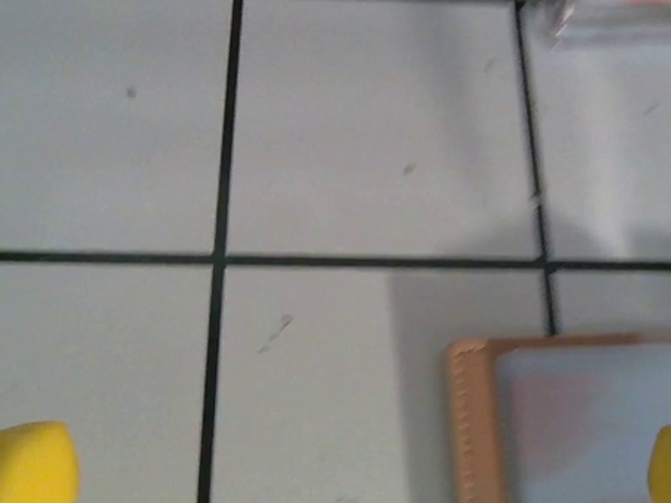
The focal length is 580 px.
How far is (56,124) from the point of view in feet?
0.608

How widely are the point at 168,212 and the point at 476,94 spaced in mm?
108

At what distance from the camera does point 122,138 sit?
7.27 inches

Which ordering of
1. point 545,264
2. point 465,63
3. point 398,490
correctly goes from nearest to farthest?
1. point 398,490
2. point 545,264
3. point 465,63

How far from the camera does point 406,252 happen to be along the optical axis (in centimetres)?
17.7

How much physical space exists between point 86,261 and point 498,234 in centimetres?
12.4

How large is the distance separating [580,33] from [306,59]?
9.7cm

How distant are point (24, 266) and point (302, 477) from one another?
3.95 inches

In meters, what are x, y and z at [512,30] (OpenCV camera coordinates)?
(0.063, -0.079, 0.203)

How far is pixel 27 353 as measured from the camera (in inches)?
6.46

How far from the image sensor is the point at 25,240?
174 millimetres

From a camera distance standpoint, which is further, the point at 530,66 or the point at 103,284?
the point at 530,66

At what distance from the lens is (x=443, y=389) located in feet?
0.542

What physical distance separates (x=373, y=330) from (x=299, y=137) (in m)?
0.066

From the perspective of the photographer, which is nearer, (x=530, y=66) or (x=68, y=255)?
(x=68, y=255)

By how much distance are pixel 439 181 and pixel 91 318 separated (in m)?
0.112

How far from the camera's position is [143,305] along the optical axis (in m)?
0.169

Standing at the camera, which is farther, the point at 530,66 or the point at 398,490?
the point at 530,66

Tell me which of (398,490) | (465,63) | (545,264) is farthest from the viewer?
(465,63)

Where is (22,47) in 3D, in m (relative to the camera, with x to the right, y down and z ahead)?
(-0.103, -0.067, 0.193)

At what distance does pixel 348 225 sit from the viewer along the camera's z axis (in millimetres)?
179

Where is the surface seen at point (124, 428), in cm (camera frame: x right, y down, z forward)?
(-5.7, 4.8, 15.9)

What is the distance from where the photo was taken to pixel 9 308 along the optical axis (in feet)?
0.550
